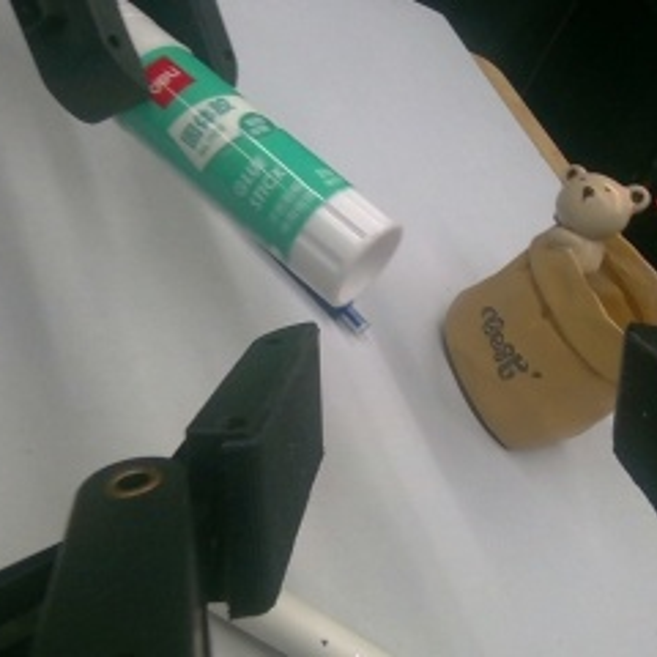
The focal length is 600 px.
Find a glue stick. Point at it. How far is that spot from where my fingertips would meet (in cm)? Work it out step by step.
Where the fingertips would meet: at (455, 363), depth ≈ 11.2 cm
Glue stick: at (286, 195), depth ≈ 13.1 cm
Forward = object depth - fingertip depth = 13.1 - 11.2 = 1.9 cm
Right of the fingertips ≈ -3.6 cm
Down from the fingertips ≈ -3.6 cm
Total distance = √(forward² + right² + down²) = √(1.9² + (-3.6)² + (-3.6)²) = 5.4 cm
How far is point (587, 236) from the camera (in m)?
0.223
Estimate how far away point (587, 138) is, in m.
1.471
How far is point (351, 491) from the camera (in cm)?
19.9
